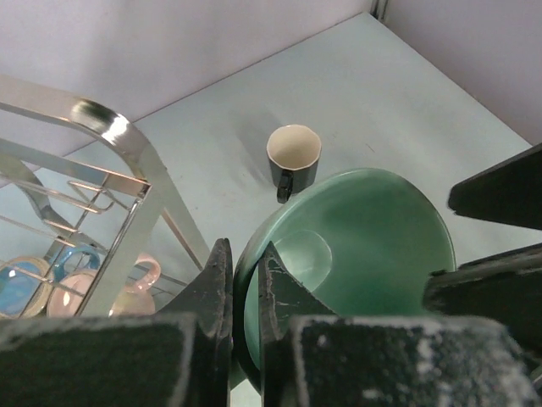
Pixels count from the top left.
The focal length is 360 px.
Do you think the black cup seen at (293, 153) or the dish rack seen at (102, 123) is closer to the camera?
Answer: dish rack
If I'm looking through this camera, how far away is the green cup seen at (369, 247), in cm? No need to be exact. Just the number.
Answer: 17
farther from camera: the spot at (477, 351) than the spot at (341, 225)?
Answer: no
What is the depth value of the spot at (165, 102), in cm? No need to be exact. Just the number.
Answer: 74
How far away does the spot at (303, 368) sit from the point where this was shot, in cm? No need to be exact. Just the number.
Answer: 3
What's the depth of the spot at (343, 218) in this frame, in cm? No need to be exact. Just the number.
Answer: 16
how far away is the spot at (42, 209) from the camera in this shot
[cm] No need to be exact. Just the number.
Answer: 46
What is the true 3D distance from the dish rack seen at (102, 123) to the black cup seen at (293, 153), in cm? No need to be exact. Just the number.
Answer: 40
